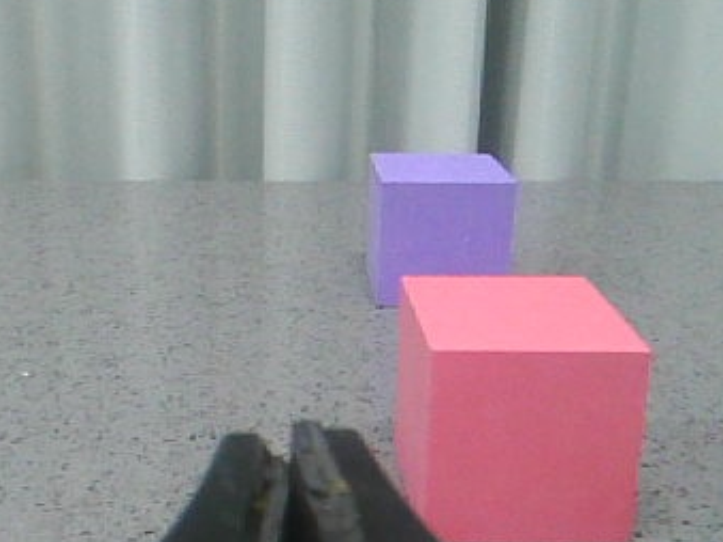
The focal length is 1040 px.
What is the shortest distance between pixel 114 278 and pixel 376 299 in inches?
5.22

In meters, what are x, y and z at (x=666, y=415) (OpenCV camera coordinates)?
(0.110, 0.052, 0.392)

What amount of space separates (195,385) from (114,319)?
0.080 meters

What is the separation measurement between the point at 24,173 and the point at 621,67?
427 mm

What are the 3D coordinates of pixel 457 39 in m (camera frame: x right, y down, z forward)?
(0.063, -0.154, 0.700)

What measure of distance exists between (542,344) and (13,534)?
0.160 metres

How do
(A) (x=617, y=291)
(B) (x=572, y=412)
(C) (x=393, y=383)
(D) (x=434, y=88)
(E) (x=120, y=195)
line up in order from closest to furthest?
(B) (x=572, y=412) → (C) (x=393, y=383) → (A) (x=617, y=291) → (E) (x=120, y=195) → (D) (x=434, y=88)

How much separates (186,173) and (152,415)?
37.5 centimetres

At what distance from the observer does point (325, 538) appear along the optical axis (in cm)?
9.3

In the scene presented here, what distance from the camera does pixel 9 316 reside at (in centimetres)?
45.8

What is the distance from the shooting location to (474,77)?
2.328 feet

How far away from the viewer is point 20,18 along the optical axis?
2.266 feet

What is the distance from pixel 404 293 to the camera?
329 mm

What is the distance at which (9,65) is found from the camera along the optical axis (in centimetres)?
69.5

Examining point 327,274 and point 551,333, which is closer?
point 551,333

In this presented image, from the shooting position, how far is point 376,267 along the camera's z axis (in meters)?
0.485

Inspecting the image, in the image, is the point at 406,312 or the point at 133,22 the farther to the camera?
the point at 133,22

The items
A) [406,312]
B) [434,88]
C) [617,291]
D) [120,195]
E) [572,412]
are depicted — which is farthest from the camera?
[434,88]

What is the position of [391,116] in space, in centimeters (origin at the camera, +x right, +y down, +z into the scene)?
(2.1, -10.8, 73.5)

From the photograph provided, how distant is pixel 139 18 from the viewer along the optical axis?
66.8cm

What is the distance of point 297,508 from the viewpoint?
0.360 ft

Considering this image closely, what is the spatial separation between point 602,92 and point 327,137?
197 mm

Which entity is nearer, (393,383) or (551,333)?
(551,333)
